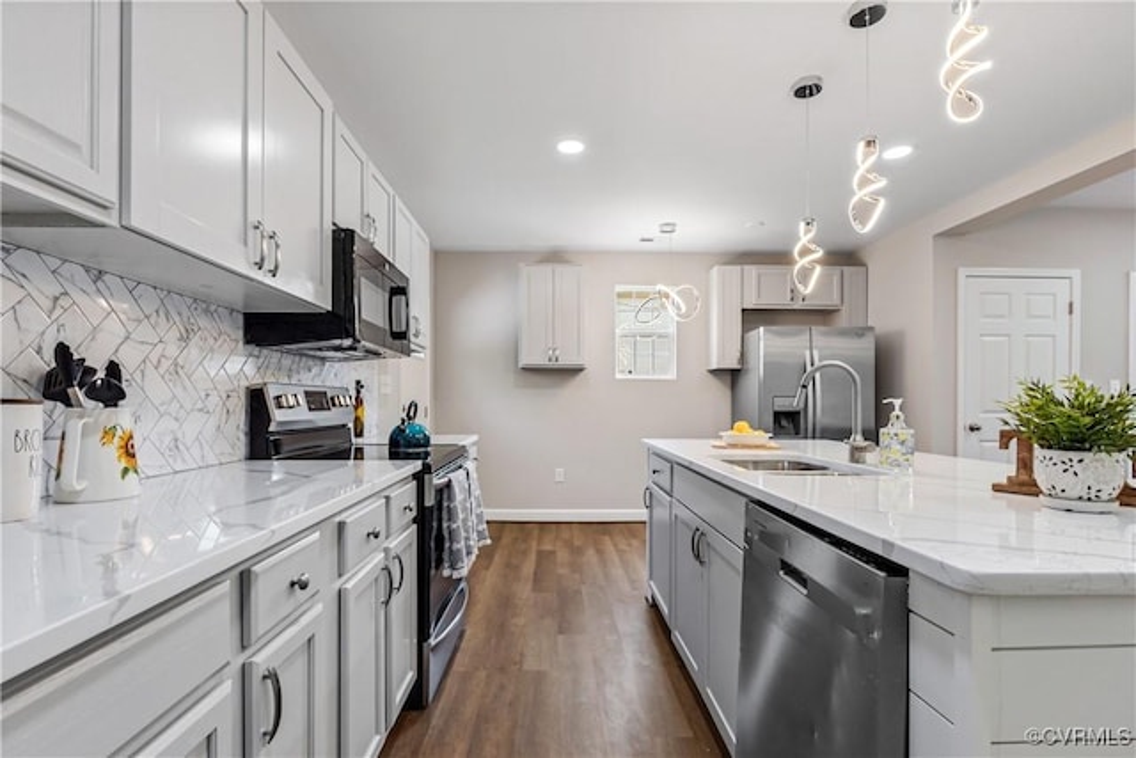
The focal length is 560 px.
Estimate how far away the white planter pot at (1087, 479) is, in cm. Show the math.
Edges: (1033, 471), (1128, 478)
Actual span: about 18.3 cm
Span in pixels = sqrt((1128 - 1033)^2 + (478 - 471)^2) = 95 px
Distance from the camera = focal length * actual span / span in pixels = 560 * 18.3 / 95 = 107.9 cm
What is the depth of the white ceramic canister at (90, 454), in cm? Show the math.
Edges: (96, 407), (96, 502)
Actual span: about 19.9 cm
Span in pixels = 502 - 407 = 95 px
Distance from the camera = focal length * actual span / span in pixels = 560 * 19.9 / 95 = 117.3 cm
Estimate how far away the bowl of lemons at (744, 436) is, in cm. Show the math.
Edges: (719, 436), (771, 436)
Actual span: about 25.0 cm
Span in pixels = 771 - 719 = 52 px
Distance from the camera = focal length * actual span / span in pixels = 560 * 25.0 / 52 = 269.2 cm
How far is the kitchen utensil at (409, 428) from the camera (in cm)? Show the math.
Edges: (410, 401), (410, 449)
Actual span: about 19.2 cm
Span in pixels = 449 - 401 = 48 px
Distance from the camera = focal length * actual span / span in pixels = 560 * 19.2 / 48 = 224.0 cm
